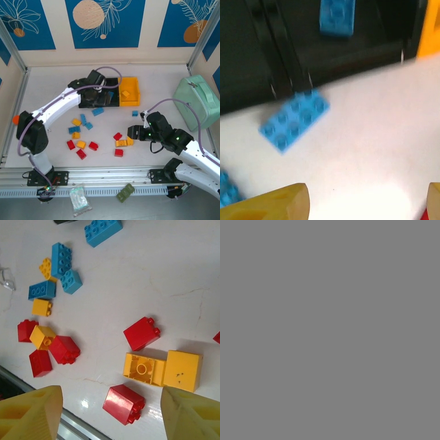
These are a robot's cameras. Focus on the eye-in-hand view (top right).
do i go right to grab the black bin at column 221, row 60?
No
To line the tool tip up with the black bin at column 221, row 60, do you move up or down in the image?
Up
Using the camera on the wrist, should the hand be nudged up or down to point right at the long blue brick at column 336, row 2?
Up
